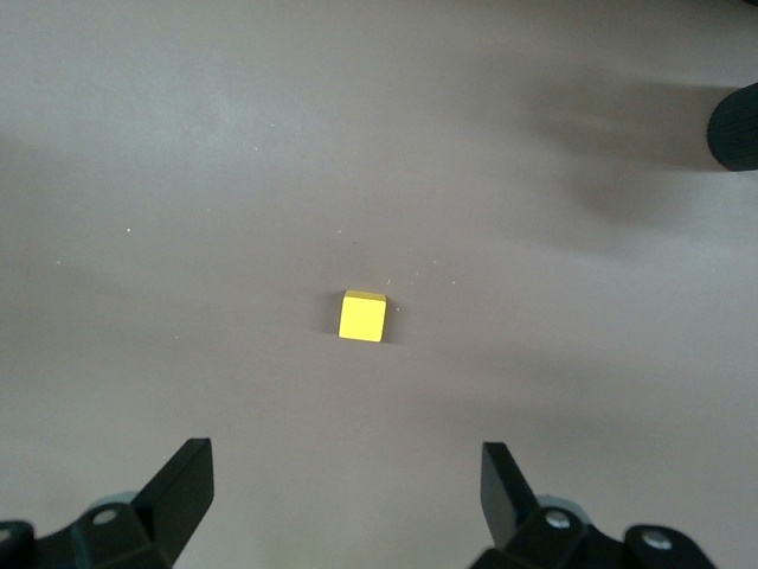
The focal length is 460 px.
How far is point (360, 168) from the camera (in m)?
0.554
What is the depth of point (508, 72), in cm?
53.2
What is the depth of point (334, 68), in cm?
53.5
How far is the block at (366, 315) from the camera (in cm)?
54.8
